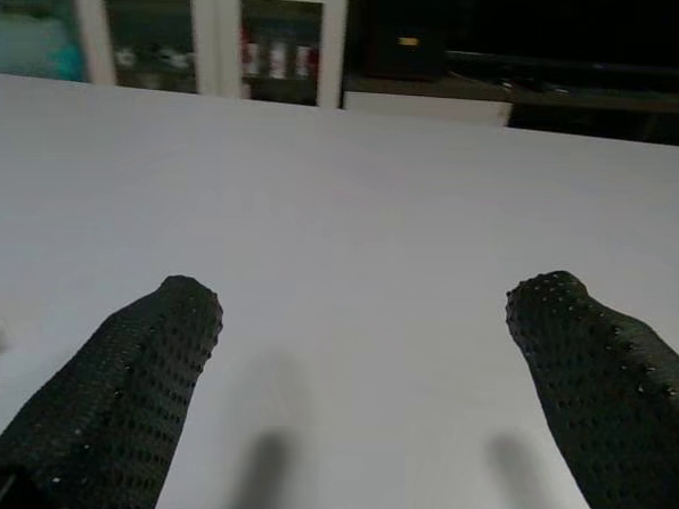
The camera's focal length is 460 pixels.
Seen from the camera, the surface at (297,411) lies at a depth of 162 mm.
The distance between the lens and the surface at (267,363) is 179 mm.
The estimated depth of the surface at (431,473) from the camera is 146 mm.
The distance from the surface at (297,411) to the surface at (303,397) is 6 mm.
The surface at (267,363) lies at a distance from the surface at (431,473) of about 71 mm.
